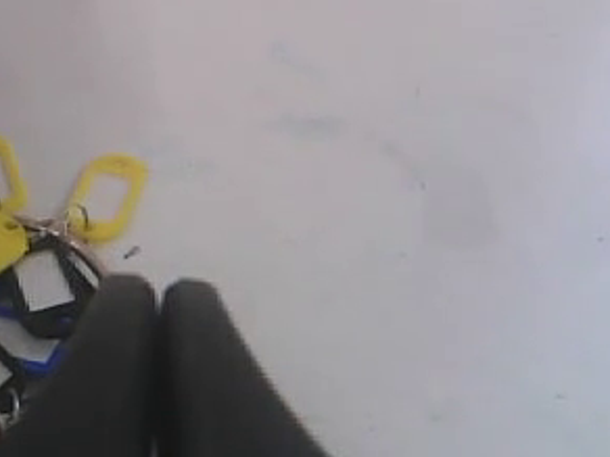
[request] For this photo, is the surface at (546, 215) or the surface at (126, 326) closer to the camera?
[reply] the surface at (126, 326)
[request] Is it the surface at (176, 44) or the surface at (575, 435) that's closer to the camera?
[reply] the surface at (575, 435)
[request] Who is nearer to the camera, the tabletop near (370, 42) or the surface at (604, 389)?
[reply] the surface at (604, 389)
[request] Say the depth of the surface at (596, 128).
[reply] 44.5 centimetres
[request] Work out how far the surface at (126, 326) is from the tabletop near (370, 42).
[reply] 38.1 centimetres
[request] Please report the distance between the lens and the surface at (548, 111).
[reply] 44.9 centimetres
